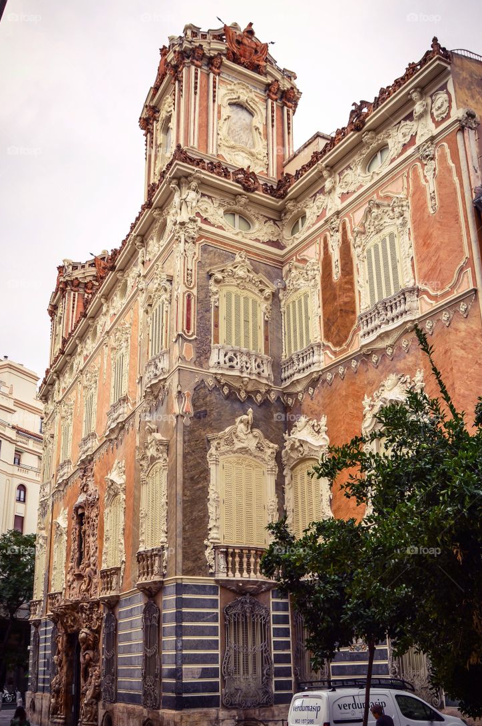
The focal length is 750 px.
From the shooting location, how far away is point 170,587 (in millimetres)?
19338

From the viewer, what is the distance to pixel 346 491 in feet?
61.3

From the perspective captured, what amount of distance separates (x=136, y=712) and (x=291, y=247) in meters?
14.7

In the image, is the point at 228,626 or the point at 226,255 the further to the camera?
the point at 226,255

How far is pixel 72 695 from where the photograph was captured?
2963 centimetres

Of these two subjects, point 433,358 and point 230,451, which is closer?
point 433,358

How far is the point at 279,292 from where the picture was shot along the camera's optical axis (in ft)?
80.1

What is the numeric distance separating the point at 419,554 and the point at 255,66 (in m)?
22.6

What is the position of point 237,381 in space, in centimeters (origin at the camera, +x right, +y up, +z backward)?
(-11, -54, -2201)

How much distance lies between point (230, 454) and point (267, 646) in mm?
5223

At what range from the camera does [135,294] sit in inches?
1076

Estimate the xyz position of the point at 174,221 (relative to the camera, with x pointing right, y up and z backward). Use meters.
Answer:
(-2.04, 4.36, -23.28)

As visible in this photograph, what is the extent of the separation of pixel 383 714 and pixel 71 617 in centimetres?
1917

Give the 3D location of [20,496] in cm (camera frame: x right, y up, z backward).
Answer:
(-1686, -1020, -5724)

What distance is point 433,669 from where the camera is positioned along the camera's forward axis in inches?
424

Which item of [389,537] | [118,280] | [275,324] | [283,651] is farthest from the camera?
[118,280]

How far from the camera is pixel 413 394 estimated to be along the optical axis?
10.6m

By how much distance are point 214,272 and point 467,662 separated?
15.7 m

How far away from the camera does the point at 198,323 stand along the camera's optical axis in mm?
22075

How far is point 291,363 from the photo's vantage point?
22.9m

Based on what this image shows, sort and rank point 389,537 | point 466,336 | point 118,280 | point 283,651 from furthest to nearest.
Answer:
1. point 118,280
2. point 283,651
3. point 466,336
4. point 389,537

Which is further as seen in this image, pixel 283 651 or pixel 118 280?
pixel 118 280

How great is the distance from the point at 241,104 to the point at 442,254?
1203cm
